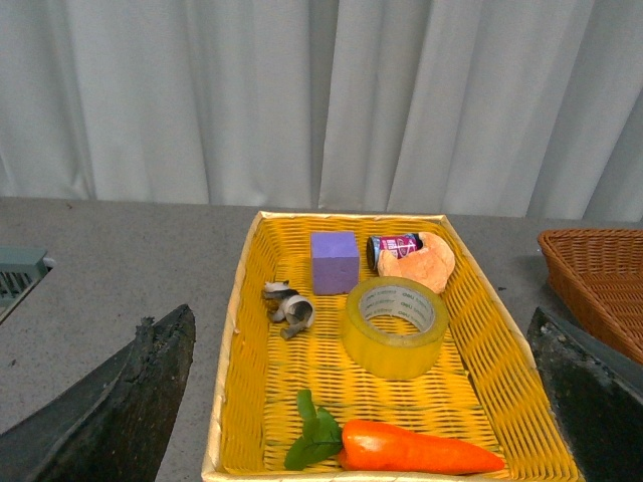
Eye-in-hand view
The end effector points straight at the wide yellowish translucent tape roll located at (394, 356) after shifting 6.3 cm right and 22.7 cm down.
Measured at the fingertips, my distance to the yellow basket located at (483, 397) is 35.8 cm.
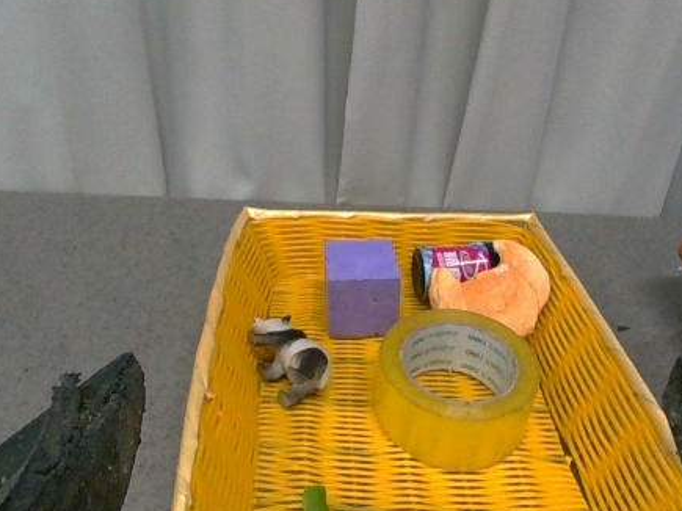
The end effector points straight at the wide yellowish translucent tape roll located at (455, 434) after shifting 6.3 cm right and 22.7 cm down.
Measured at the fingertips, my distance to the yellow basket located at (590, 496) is 36.0 cm.
